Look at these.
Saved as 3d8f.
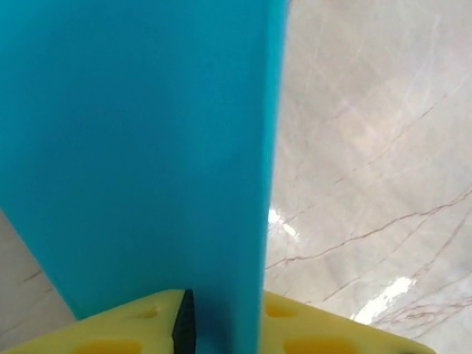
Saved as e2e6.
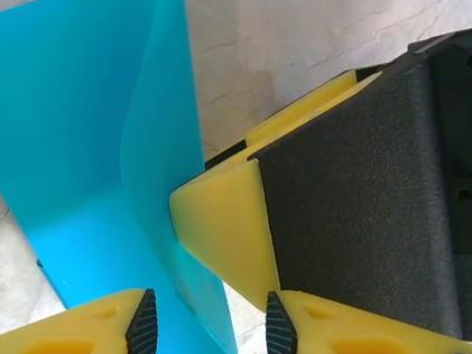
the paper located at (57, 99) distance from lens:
11.4 centimetres.
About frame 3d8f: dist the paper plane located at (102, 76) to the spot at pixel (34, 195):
2.5 centimetres.
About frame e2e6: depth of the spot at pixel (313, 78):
18.0 centimetres.
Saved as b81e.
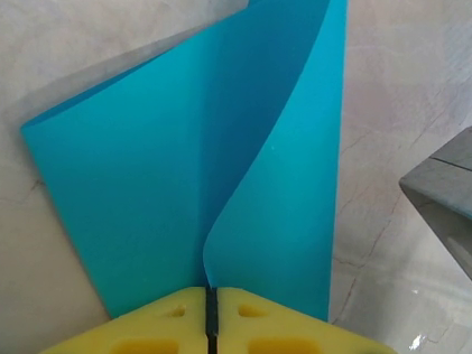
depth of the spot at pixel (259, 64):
9.3 centimetres.
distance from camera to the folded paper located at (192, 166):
8.5 centimetres.
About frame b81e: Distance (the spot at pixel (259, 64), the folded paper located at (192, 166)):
2.7 centimetres.
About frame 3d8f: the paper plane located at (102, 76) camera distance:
7.9 centimetres.
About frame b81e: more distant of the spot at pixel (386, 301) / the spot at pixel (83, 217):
The spot at pixel (386, 301).
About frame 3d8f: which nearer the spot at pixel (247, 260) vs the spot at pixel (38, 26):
The spot at pixel (38, 26).
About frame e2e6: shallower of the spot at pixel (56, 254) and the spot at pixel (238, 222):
The spot at pixel (238, 222).
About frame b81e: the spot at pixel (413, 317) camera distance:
19.5 centimetres.
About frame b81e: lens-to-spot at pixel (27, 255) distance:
6.7 centimetres.
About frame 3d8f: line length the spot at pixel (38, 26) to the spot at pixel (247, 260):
6.1 centimetres.
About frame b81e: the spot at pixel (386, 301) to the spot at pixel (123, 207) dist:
12.8 centimetres.
